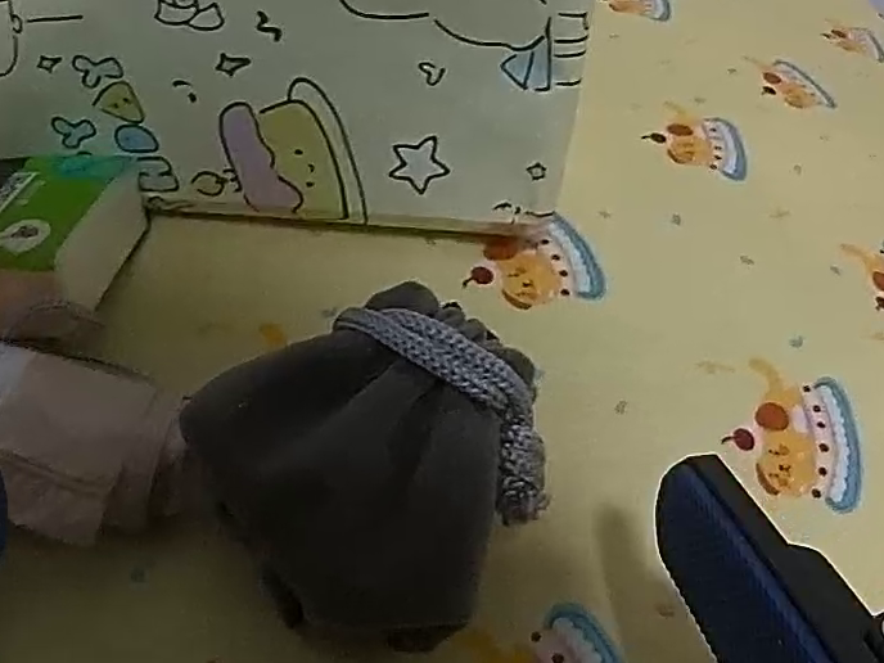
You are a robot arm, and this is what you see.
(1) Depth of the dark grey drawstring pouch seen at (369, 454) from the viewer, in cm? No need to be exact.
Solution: 12 centimeters
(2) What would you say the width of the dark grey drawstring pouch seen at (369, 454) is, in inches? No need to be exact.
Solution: 2 inches
